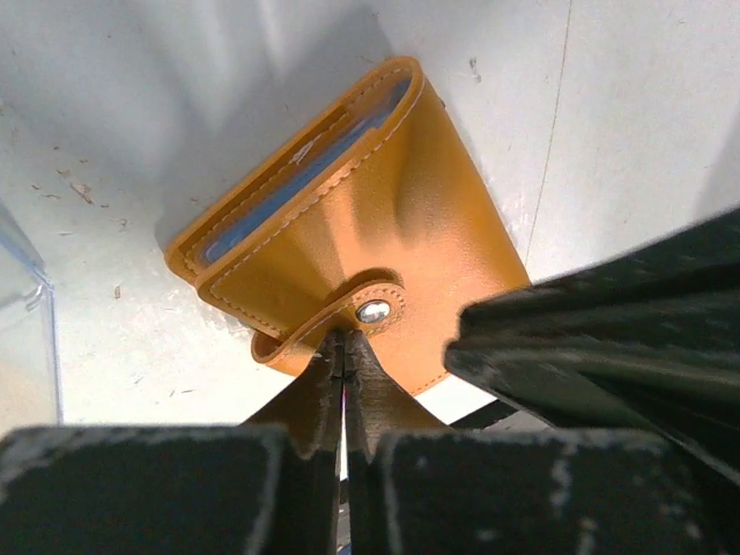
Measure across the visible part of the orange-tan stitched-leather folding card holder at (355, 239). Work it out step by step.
Real span ≈ 8.2 cm
Opposite edges: (254, 355), (473, 167)
Apparent span = √((473 − 254)² + (355 − 167)²) = 289 px
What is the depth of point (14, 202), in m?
0.10
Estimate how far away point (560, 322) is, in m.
0.10
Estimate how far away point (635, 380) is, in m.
0.10
